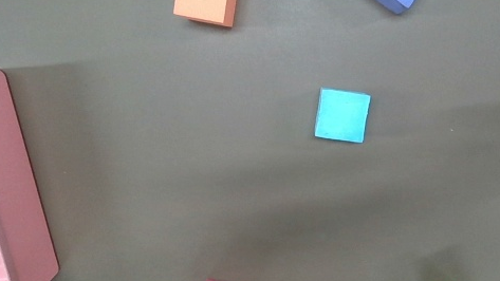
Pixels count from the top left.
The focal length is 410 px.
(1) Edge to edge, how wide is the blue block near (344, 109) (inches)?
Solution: Close to 2.4 inches.
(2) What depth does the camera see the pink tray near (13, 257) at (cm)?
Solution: Somewhere near 50.2 centimeters.
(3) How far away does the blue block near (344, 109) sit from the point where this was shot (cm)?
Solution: 50.6 centimeters from the camera.
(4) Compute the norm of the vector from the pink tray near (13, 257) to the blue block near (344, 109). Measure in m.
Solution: Just about 0.448 meters.
